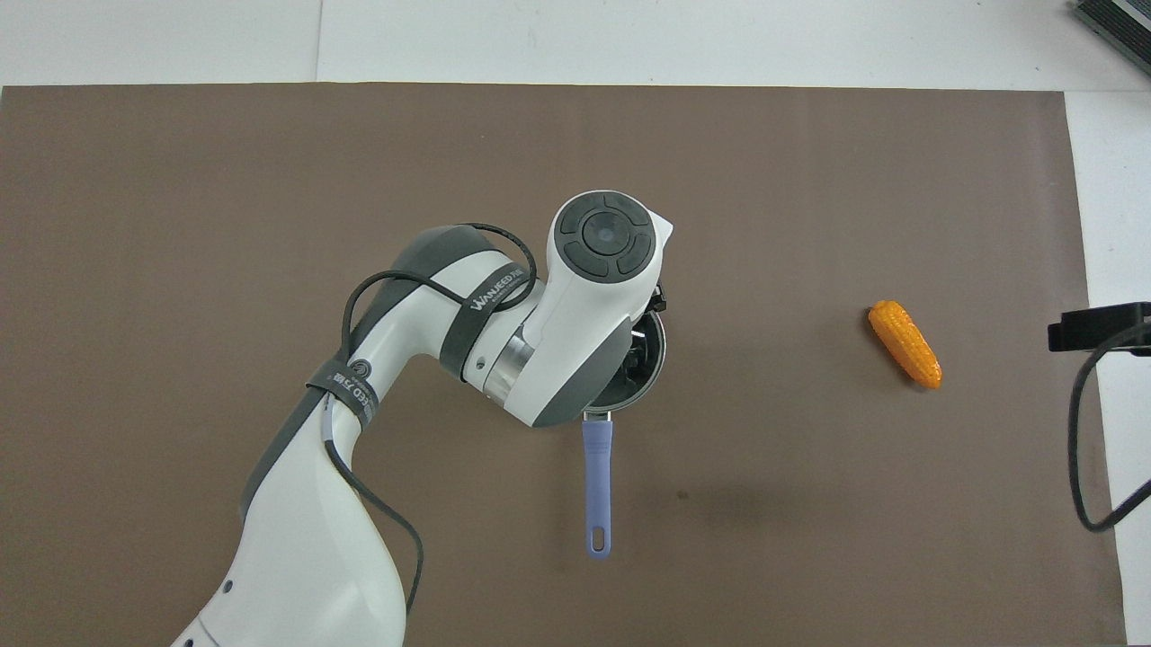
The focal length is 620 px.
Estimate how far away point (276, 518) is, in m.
0.36
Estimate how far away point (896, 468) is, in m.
0.86
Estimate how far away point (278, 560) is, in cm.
34.8
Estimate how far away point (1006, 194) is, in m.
0.91
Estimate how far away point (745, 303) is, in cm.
88.8
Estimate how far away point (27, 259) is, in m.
0.89
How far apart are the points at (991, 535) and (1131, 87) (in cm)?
70.9
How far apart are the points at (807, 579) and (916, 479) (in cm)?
20.6
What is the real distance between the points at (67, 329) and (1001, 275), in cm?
133.5
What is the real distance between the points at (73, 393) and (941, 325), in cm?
122.8
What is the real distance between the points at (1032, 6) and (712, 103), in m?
0.54
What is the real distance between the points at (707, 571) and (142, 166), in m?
1.00
